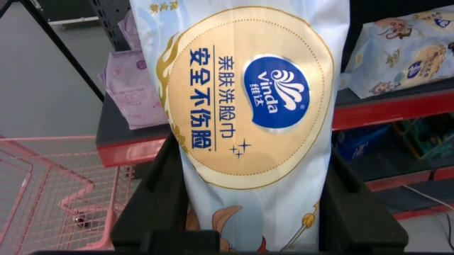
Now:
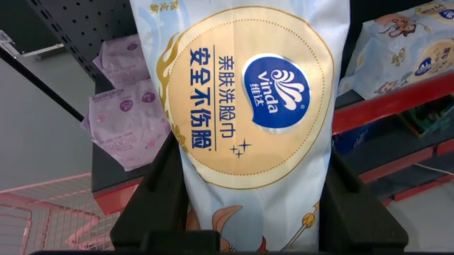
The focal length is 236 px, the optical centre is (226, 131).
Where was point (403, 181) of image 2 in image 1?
[397, 204]
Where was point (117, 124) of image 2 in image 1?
[131, 78]
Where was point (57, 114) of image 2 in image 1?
[71, 84]
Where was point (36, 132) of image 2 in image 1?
[48, 98]
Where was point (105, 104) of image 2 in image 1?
[123, 60]
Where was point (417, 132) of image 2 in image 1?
[417, 154]
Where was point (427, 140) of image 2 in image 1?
[426, 164]
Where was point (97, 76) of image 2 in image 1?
[118, 42]
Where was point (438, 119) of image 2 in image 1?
[440, 143]
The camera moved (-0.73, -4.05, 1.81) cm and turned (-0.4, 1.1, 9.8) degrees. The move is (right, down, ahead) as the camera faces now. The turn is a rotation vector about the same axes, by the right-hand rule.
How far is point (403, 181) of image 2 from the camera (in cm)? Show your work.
In image 1: (397, 204)
Lens distortion: small
With the camera's turn undone = (397, 204) rotated by (0.4, -1.1, -9.8) degrees = (399, 172)
Shift in y = 172 - 181 = -9 px, too small to triangulate
Depth by eye: about 107.0 cm
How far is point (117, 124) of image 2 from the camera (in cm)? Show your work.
In image 1: (131, 78)
Lens distortion: small
With the camera's turn undone = (131, 78) rotated by (0.4, -1.1, -9.8) degrees = (118, 93)
Shift in y = 93 - 124 = -31 px
Pixels from centre = 93 - 131 = -38 px
Depth = (focal length * move down - pixels from centre * move ahead) / shift = (236 * (-4.05) - (-38) * 1.81) / (-31) = (-955.8 - (-68.78)) / (-31) = -887.02 / (-31) = 28.6 cm
